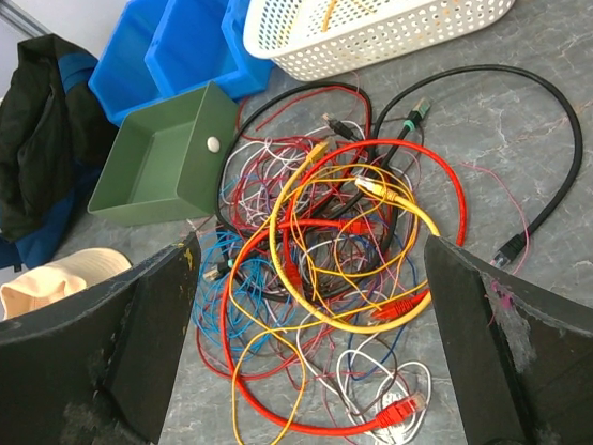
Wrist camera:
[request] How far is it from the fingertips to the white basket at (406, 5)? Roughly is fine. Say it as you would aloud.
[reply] Thirty-six centimetres.
